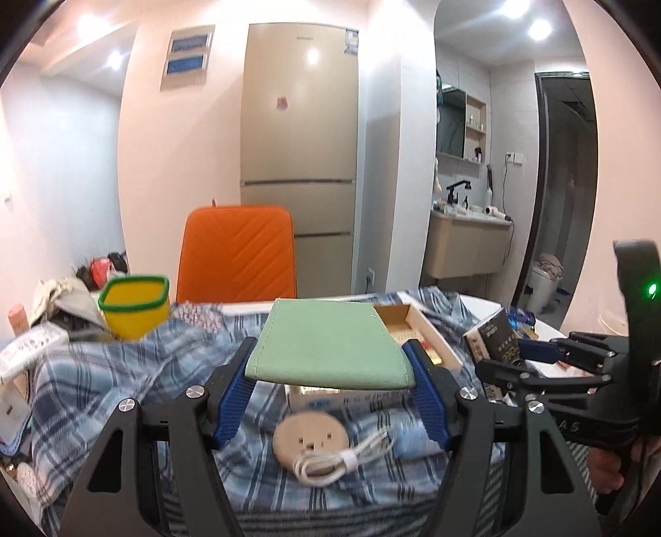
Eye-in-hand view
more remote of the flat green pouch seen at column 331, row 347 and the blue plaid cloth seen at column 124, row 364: the blue plaid cloth
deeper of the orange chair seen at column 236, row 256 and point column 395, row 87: point column 395, row 87
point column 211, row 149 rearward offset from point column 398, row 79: 10.7 inches
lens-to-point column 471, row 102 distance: 59.1 inches
